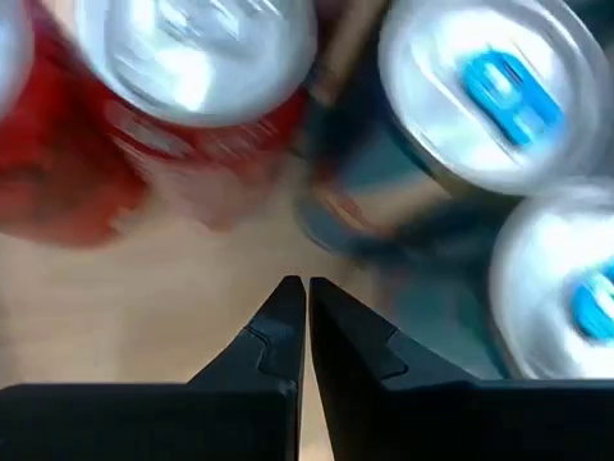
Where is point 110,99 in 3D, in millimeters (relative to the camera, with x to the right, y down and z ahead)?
(-48, -32, 97)

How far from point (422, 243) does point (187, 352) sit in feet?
0.420

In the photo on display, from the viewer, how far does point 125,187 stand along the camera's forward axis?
16.4 cm

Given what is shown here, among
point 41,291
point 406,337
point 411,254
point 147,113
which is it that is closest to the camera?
point 406,337

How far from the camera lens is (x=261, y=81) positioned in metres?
0.100

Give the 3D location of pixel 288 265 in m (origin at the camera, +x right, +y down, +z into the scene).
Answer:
(-0.010, 0.018, 0.216)

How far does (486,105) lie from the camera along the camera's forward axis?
0.309ft

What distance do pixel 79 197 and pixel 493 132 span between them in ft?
0.401

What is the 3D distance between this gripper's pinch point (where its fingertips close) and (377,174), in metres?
0.036

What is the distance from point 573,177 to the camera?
97mm

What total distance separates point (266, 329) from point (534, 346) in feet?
0.181

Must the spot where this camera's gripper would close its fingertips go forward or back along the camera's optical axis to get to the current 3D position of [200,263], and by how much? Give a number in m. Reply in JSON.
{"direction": "forward", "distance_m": 0.097}

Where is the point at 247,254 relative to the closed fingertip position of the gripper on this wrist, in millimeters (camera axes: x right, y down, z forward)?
(-33, -5, 103)

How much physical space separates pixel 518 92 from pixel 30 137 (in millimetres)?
114

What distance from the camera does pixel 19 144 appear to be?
92 millimetres

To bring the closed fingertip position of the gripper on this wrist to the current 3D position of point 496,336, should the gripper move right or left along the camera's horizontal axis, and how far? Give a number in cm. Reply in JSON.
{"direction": "right", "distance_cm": 3.7}

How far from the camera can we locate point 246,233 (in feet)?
0.702

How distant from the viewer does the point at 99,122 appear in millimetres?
111

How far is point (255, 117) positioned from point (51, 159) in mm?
55

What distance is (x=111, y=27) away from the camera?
0.092 meters

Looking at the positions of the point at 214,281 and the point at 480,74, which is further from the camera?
the point at 214,281

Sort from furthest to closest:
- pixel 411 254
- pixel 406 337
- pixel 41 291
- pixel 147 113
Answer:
pixel 41 291
pixel 411 254
pixel 147 113
pixel 406 337

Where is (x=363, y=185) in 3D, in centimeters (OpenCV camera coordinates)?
(1.6, -1.3, 12.2)

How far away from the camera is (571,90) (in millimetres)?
98

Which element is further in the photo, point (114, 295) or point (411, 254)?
point (114, 295)

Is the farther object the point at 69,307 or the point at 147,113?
the point at 69,307
